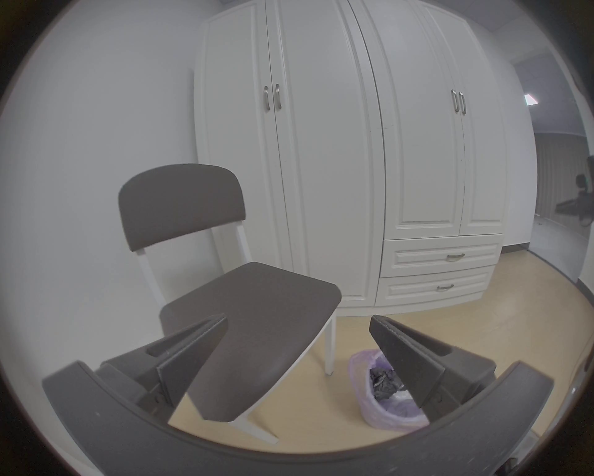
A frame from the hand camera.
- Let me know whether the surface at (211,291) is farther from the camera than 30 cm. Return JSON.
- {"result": true}
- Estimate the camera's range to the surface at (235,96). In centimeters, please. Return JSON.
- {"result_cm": 51.2}
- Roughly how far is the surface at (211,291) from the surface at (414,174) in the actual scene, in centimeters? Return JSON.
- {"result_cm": 81.3}
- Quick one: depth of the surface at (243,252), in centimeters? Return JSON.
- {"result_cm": 59.1}
